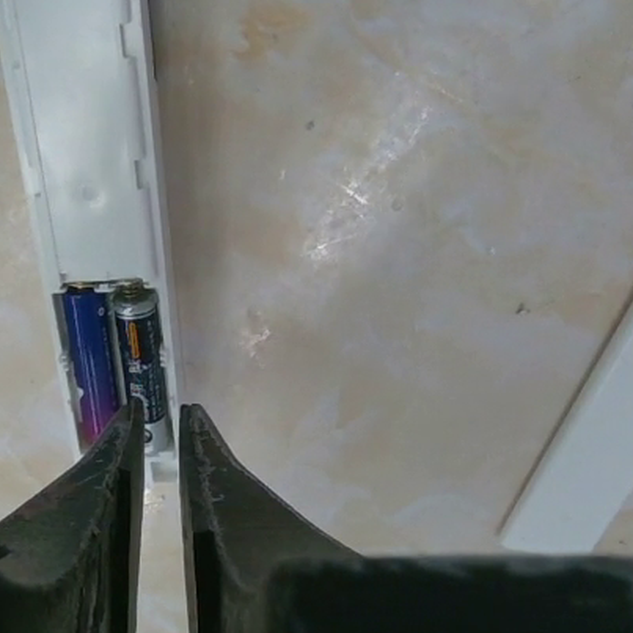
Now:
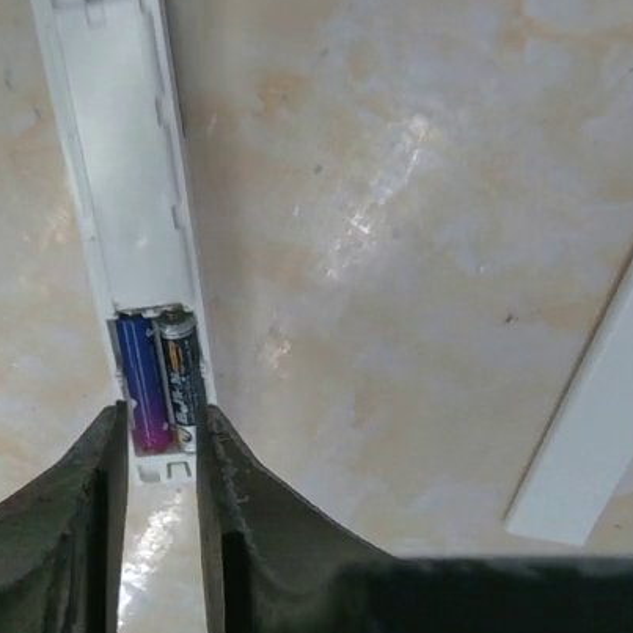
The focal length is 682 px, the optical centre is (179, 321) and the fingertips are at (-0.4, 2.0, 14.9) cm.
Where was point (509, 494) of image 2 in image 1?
[506, 505]
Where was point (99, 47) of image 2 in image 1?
out of view
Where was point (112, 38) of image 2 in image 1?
out of view
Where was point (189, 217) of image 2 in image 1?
[155, 175]
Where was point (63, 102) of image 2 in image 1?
[8, 26]
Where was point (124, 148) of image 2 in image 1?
[80, 86]
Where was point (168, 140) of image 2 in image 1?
[134, 79]
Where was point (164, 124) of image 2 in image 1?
[129, 58]
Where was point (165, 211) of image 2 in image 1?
[127, 166]
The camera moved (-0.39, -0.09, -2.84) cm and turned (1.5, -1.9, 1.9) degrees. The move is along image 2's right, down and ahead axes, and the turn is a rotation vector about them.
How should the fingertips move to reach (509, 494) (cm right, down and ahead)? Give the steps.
Match in image 1: (506, 505)
Lens distortion: small
With the camera's turn undone = (506, 505) rotated by (-1.5, 1.9, -1.9) degrees = (543, 516)
Parallax in x = 543 − 509 = 34 px
Pixels from centre = 543 − 179 = 364 px
Depth = (focal length × move right − pixels from centre × move ahead) ÷ parallax = (682 × (-0.39) − 364 × (-2.84)) ÷ 34 = (-265.98 − (-1033.76)) ÷ 34 = 767.78 ÷ 34 = 22.6 cm
Right of the camera = (x − centre x) × depth ÷ focal length = (509 − 179) × 22.6 ÷ 682 = 10.9 cm
Down from the camera = (y − centre y) × depth ÷ focal length = (494 − 321) × 22.6 ÷ 682 = 5.7 cm
From the fingertips = (right, down, depth) − fingertips = (10.9, 5.7, 22.6) − (-0.4, 2.0, 14.9) = (11.3, 3.7, 7.7) cm
Is that point where the fingertips would close? no
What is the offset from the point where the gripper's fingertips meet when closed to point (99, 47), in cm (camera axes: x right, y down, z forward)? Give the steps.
Match in image 1: out of view, so can't triangulate
Estimated depth ≈ 15.4 cm
Right of the camera = (x − centre x) × depth ÷ focal length = (99 − 179) × 15.4 ÷ 682 = -1.8 cm
Down from the camera = (y − centre y) × depth ÷ focal length = (47 − 321) × 15.4 ÷ 682 = -6.2 cm
From the fingertips = (right, down, depth) − fingertips = (-1.8, -6.2, 15.4) − (-0.4, 2.0, 14.9) = (-1.4, -8.2, 0.5) cm
Is that point where the fingertips would close? no
